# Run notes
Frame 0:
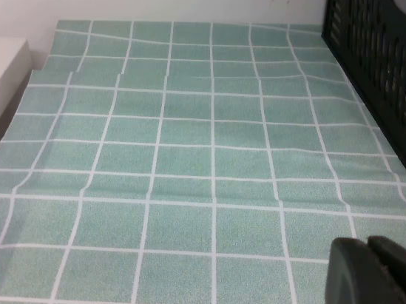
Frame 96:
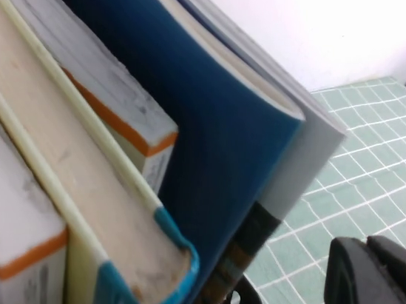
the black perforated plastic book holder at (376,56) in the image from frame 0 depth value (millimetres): 443
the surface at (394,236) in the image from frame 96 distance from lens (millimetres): 639
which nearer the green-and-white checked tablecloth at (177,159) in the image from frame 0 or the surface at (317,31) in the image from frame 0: green-and-white checked tablecloth at (177,159) in the image from frame 0
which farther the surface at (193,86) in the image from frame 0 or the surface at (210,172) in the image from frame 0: surface at (193,86) in the image from frame 0
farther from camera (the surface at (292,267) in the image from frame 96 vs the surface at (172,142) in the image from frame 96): surface at (292,267) in the image from frame 96
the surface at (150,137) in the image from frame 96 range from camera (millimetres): 138
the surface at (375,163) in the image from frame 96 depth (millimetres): 758
